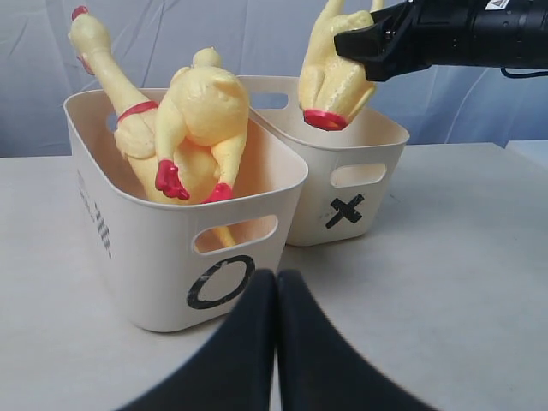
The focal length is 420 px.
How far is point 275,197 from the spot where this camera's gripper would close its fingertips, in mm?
221

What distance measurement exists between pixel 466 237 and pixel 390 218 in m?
0.109

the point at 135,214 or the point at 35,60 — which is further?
the point at 35,60

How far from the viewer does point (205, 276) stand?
34.9 centimetres

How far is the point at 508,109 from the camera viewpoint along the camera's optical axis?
1.122 metres

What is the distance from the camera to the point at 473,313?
0.474 metres

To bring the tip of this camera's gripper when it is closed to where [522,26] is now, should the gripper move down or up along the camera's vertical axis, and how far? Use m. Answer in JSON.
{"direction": "up", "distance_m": 0.151}

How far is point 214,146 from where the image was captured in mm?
410

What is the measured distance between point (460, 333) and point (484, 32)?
0.972 feet

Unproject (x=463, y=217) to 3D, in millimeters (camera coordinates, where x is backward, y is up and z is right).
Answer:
(-672, -49, 301)

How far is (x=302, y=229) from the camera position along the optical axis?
19.62 inches

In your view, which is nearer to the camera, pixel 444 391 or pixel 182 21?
pixel 444 391

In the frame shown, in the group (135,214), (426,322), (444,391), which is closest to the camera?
(135,214)

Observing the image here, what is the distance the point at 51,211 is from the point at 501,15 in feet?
1.632

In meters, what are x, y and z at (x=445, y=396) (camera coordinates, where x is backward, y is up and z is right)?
(-0.374, -0.185, 0.151)

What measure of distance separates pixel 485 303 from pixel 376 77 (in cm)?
29.8

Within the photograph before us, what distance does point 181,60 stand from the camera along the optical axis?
748 millimetres

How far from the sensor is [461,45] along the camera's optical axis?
350 mm

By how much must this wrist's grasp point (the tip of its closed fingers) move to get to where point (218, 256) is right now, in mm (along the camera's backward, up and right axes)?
(-224, -26, -46)

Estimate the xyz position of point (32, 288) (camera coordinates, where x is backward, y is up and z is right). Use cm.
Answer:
(-39.8, -9.6, -22.5)

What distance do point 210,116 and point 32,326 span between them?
0.778ft

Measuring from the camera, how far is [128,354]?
1.164ft

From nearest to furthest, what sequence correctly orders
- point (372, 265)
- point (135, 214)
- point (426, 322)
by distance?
1. point (135, 214)
2. point (426, 322)
3. point (372, 265)

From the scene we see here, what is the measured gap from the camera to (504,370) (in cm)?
41.1

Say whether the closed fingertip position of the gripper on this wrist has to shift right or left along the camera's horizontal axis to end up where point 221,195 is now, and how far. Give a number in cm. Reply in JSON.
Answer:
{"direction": "left", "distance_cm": 4.4}

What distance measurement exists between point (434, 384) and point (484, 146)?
2.497 ft

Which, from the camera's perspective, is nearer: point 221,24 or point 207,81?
point 207,81
